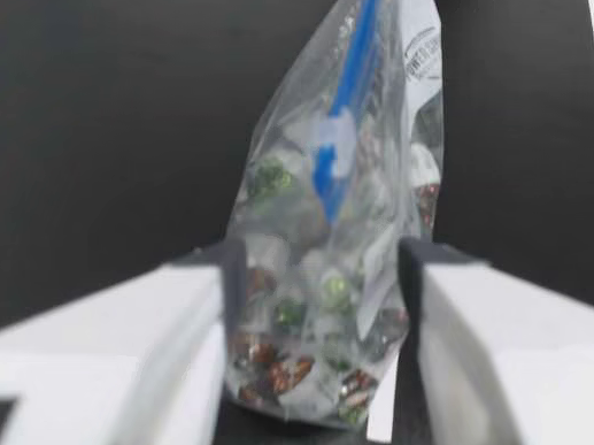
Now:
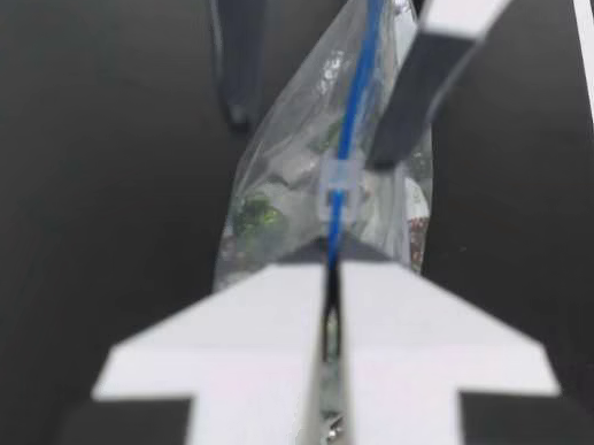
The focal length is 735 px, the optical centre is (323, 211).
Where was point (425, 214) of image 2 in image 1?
[436, 180]
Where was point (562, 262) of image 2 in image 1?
[570, 230]
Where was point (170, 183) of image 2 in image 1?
[184, 147]
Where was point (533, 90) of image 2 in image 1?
[543, 62]
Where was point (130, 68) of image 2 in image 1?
[144, 34]
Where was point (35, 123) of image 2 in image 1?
[50, 87]
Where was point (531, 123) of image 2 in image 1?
[541, 94]
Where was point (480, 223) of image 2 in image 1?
[490, 191]
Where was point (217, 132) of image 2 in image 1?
[230, 98]
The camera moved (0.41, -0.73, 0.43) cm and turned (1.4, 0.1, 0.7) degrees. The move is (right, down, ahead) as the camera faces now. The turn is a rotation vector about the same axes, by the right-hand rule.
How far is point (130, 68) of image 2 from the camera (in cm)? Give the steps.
In image 1: (144, 34)
Lens distortion: small
With the camera's turn undone = (144, 34) rotated by (-1.4, -0.1, -0.7) degrees = (142, 55)
Parallax in y = 55 - 68 = -13 px
Pixels from centre = 55 - 211 = -156 px
Depth = (focal length * move down - pixels from centre * move ahead) / parallax = (735 * (-0.73) - (-156) * 0.43) / (-13) = (-536.55 - (-67.08)) / (-13) = -469.47 / (-13) = 36.1 cm
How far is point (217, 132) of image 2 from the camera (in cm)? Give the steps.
In image 1: (230, 98)
Lens distortion: small
With the camera's turn undone = (230, 98) rotated by (-1.4, -0.1, -0.7) degrees = (228, 117)
Parallax in y = 117 - 132 = -15 px
Pixels from centre = 117 - 211 = -94 px
Depth = (focal length * move down - pixels from centre * move ahead) / parallax = (735 * (-0.73) - (-94) * 0.43) / (-15) = (-536.55 - (-40.42)) / (-15) = -496.13 / (-15) = 33.1 cm
